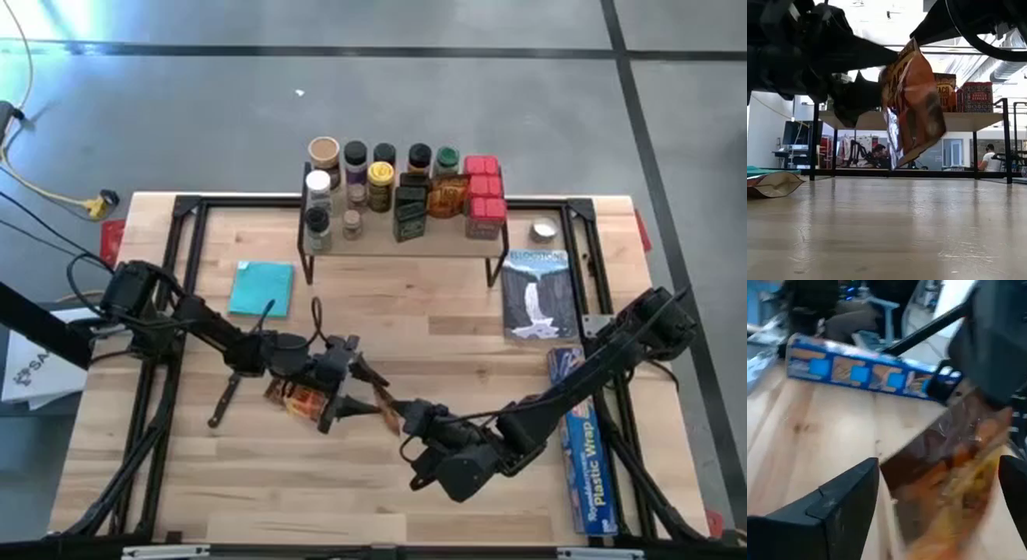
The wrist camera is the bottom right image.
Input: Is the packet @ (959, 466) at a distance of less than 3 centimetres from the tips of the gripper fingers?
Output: Yes.
